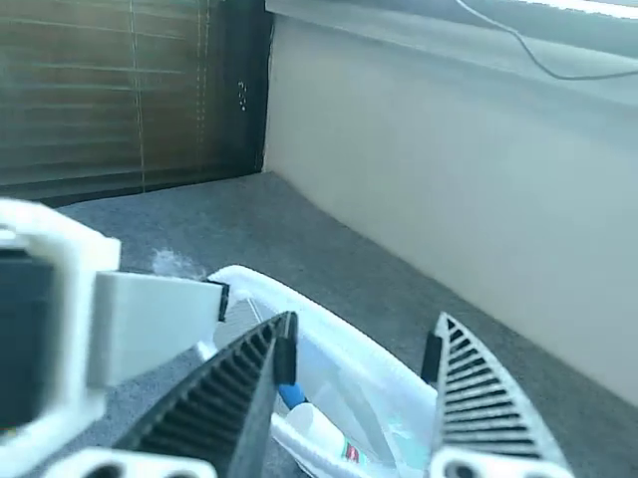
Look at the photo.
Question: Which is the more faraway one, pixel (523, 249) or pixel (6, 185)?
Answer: Pixel (6, 185)

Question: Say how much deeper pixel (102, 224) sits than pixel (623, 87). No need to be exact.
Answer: 207 millimetres

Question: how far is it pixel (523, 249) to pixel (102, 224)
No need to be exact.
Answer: 464 millimetres

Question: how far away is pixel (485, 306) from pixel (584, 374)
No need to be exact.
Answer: 107 millimetres

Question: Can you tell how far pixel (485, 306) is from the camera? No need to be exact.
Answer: 477 millimetres

